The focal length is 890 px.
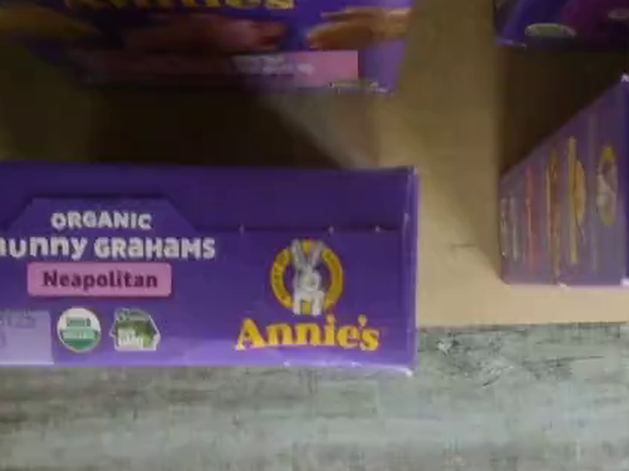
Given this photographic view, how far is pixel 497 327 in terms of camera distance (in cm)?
45.8

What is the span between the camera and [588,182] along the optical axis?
0.747 ft

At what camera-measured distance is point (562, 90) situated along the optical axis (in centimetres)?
39.2

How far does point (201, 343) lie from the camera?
0.637ft

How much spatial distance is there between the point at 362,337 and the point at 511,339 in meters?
0.281

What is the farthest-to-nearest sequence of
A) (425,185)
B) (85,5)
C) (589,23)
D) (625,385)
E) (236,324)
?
(625,385) > (425,185) > (589,23) > (85,5) > (236,324)

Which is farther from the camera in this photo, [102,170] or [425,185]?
[425,185]

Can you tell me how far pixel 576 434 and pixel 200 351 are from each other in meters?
0.309

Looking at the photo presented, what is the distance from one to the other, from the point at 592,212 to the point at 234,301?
9.4cm

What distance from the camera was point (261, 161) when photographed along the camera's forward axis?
1.302ft

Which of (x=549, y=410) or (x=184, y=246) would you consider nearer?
(x=184, y=246)

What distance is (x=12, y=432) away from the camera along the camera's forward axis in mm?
472

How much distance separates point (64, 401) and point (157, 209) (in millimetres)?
307

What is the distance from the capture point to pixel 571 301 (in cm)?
38.8

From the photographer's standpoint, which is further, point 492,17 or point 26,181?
point 492,17

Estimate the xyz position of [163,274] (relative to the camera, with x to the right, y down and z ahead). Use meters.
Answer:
(-0.033, 0.009, 0.194)

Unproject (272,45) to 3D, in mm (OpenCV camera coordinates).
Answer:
(-14, -64, 306)

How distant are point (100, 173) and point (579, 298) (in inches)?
9.92

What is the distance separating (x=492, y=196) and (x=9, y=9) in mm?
212

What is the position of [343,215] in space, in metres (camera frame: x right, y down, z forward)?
(0.006, -0.004, 0.193)

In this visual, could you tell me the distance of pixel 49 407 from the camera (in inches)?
18.58

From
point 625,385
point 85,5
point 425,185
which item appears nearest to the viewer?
point 85,5

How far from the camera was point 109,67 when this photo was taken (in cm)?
34.6
